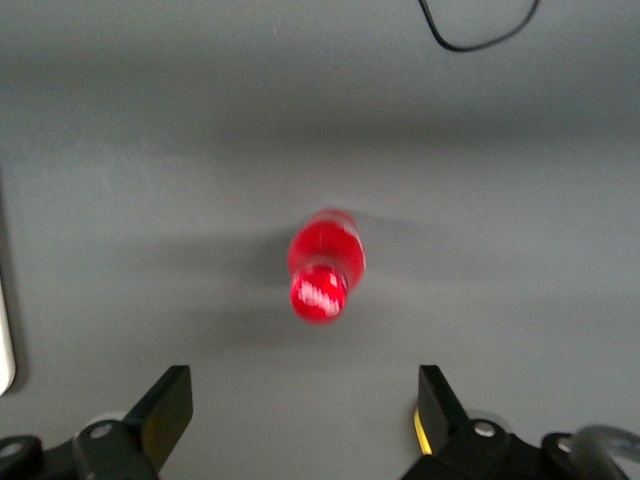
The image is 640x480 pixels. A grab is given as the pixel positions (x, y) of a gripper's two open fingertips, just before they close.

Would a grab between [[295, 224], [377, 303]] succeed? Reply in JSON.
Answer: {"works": true}

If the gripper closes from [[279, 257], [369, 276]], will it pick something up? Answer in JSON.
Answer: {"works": true}

